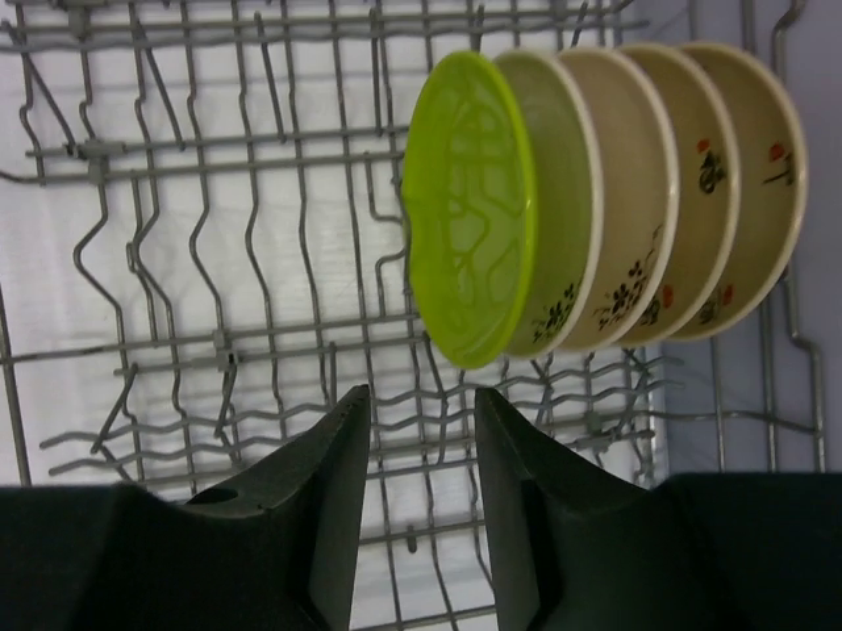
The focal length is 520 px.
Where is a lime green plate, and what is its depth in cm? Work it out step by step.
Position in the image: (469, 170)
Edge pixels: (469, 51), (469, 367)
Apparent size = 367 − 51 = 316 px
Real size ≈ 13.8 cm
Depth = focal length × real size ÷ apparent size = 520 × 13.8 ÷ 316 = 22.7 cm
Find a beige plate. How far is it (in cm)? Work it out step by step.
Position in the image: (770, 137)
Edge pixels: (738, 320), (746, 55)
Apparent size = √((746 − 738)² + (320 − 55)²) = 265 px
Real size ≈ 11.5 cm
Depth = focal length × real size ÷ apparent size = 520 × 11.5 ÷ 265 = 22.6 cm
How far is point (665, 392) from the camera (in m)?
0.352
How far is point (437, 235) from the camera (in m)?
0.279
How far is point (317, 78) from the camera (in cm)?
31.6
